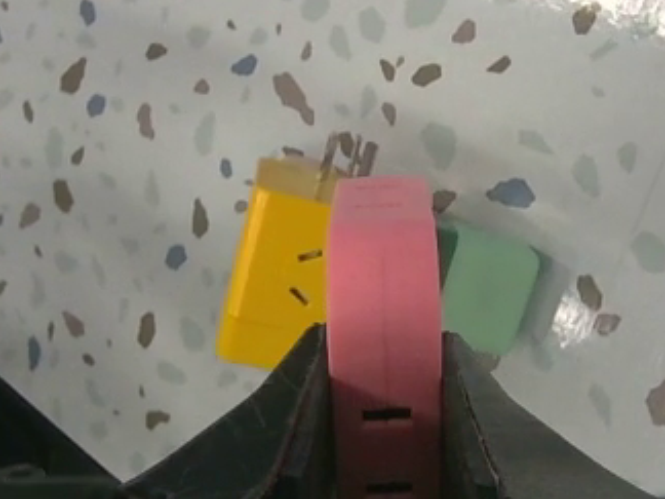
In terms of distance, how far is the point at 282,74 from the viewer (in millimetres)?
370

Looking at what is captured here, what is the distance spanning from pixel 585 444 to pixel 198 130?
234 millimetres

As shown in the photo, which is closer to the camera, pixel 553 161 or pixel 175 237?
pixel 553 161

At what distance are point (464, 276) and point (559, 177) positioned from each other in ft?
0.178

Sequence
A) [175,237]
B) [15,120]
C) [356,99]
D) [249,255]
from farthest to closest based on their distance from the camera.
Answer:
1. [15,120]
2. [175,237]
3. [356,99]
4. [249,255]

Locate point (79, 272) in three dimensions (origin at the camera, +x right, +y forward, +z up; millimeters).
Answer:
(-141, 465, -13)

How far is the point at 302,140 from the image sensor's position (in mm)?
365

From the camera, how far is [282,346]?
261mm

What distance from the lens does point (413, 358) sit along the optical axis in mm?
116

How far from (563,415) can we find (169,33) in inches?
10.43

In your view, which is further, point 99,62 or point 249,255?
point 99,62

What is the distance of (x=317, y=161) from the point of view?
361 mm

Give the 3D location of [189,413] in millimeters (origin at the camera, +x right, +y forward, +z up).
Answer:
(-72, 418, -84)

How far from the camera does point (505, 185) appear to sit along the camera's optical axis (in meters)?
0.307

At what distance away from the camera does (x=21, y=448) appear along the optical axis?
0.491m

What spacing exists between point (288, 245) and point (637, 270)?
125mm

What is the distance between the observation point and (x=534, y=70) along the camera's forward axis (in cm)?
29.8

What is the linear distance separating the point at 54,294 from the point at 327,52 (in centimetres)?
23.0

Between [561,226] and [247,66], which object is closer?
[561,226]

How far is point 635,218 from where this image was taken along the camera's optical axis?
10.97 inches

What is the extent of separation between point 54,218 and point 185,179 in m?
0.109

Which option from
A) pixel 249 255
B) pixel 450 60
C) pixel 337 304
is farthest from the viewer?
pixel 450 60

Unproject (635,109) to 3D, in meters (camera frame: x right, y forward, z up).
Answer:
(0.107, 0.276, 0.049)
